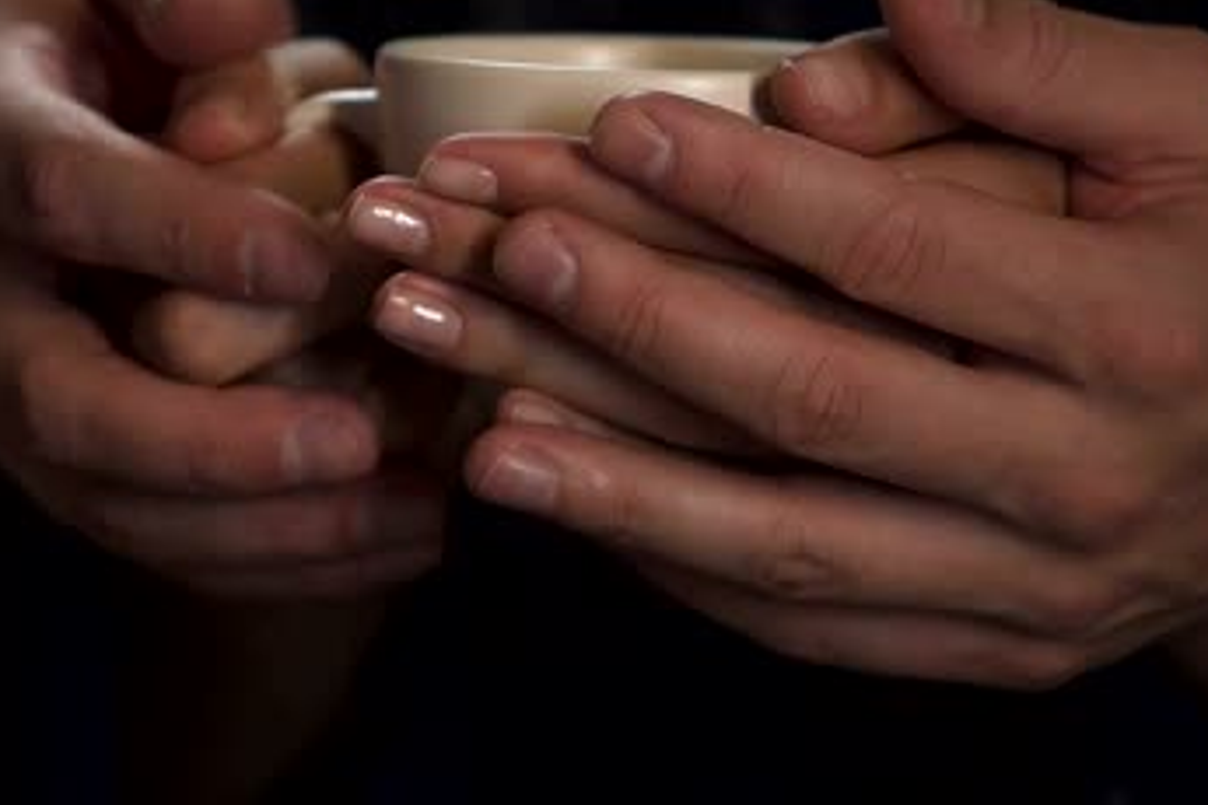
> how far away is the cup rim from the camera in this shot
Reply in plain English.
The distance between the camera and the cup rim comes out to 22.2 in.
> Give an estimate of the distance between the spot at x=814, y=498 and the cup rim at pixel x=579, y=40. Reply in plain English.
A straight line from the spot at x=814, y=498 to the cup rim at pixel x=579, y=40 would be 4.9 in long.
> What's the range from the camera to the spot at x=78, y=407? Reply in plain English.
Relative to the camera, the spot at x=78, y=407 sits at a depth of 20.7 in.
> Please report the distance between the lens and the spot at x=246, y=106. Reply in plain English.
The distance between the lens and the spot at x=246, y=106 is 21.6 in.
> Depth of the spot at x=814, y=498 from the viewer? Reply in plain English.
Along the camera's viewing axis, the spot at x=814, y=498 is 19.1 in out.
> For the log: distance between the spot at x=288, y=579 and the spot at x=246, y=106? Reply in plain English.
Going straight from the spot at x=288, y=579 to the spot at x=246, y=106 covers 3.7 in.
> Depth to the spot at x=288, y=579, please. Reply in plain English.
In camera coordinates, the spot at x=288, y=579 has a depth of 22.0 in.
